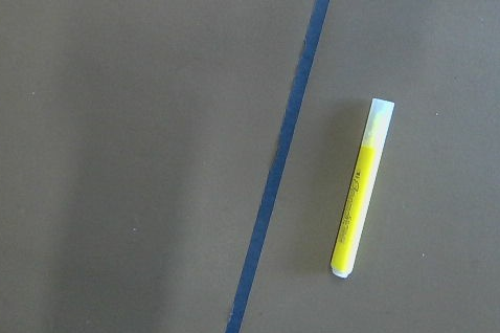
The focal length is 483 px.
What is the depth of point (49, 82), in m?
0.38
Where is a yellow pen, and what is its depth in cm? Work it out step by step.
Location: (361, 188)
Opposite edges: (338, 276), (383, 100)
Span in pixels = sqrt((383 - 338)**2 + (276 - 100)**2) = 182 px
Actual span ~ 13.2 cm
Distance = focal length * actual span / span in pixels = 483 * 13.2 / 182 = 35.0 cm
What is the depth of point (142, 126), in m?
0.37
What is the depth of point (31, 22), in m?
0.38
